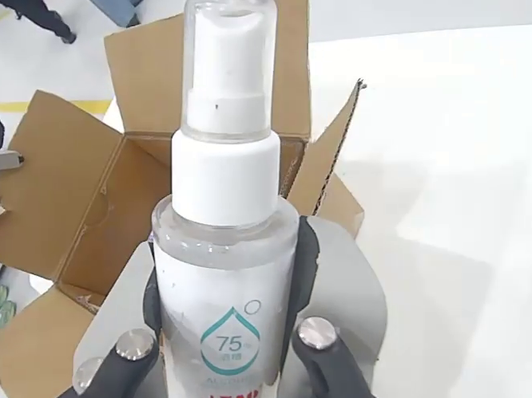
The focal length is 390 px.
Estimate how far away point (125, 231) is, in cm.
55.0
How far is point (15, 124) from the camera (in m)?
2.978
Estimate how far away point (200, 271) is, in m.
0.099
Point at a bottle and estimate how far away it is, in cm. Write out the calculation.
Location: (224, 235)
Edge pixels: (152, 231), (297, 231)
Apparent span = 297 − 152 = 145 px
True span ≈ 3.9 cm
Depth = focal length × true span / apparent span = 390 × 3.9 / 145 = 10.5 cm
